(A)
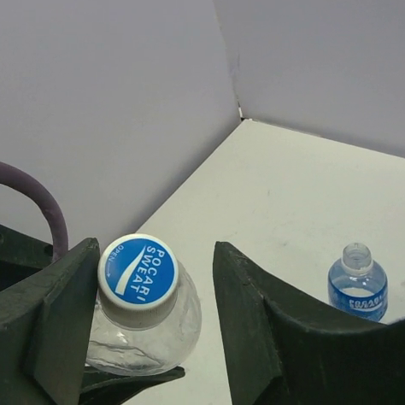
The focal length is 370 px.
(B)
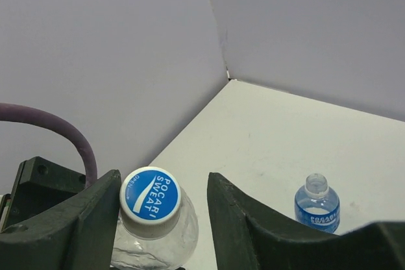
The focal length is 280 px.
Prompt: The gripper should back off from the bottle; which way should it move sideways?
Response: left

